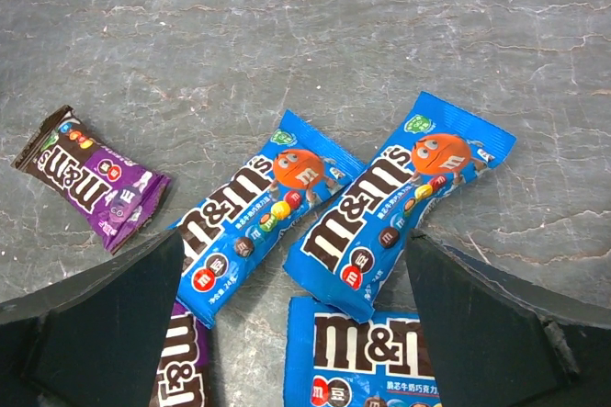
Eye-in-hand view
If the image were rotated by two quarter turns, would the dark purple candy bag near (113,190) sit on the left or right?
(a) right
(b) left

a

Dragging the blue packet near (446,145) to the left in the image: away from the centre or toward the centre?
(a) away from the centre
(b) toward the centre

b

Pulling the dark purple candy bag near (113,190) to centre it in the picture: is the leading edge its right or left side?
(a) right
(b) left

a

For someone standing across from the camera and looking straight back at it, is the blue packet near (446,145) to the left or right of the glossy purple-brown candy packet near (180,388)?
(a) left
(b) right

a

Drag the glossy purple-brown candy packet near (180,388) horizontally toward the nearest side edge of the frame. Which of its sides is at the back, left or right?
(a) left
(b) right

b

